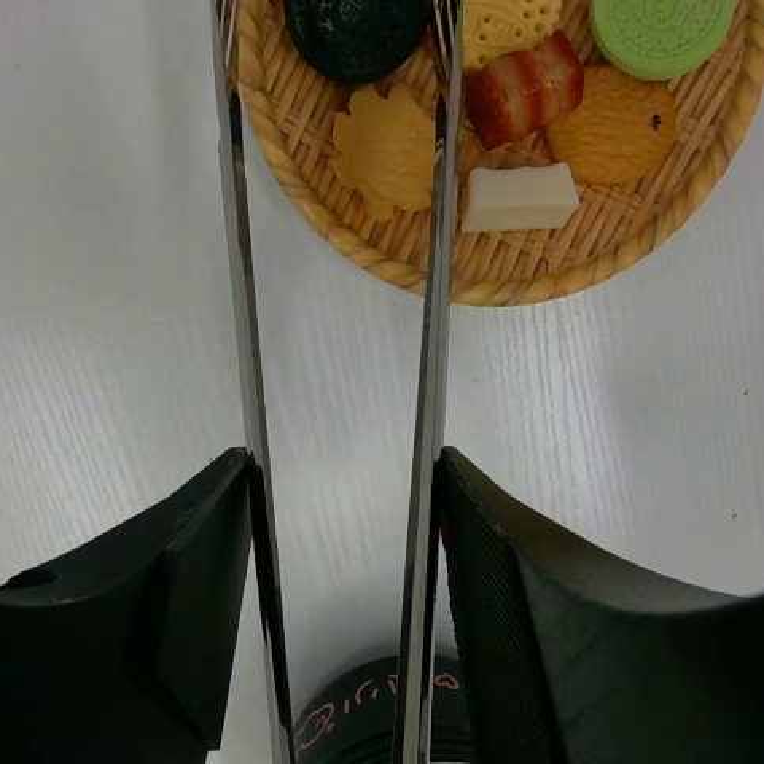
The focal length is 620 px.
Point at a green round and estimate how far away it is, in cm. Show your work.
Position in the image: (661, 29)
Edges: (596, 40), (723, 40)
Span in the image = 723 - 596 = 127 px
Actual span ≈ 4.1 cm
Depth = focal length · actual span / span in the image = 620 · 4.1 / 127 = 20.0 cm
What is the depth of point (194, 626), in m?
0.09
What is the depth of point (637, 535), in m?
0.27
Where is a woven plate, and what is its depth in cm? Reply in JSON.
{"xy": [713, 175], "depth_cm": 21.2}
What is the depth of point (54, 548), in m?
0.26
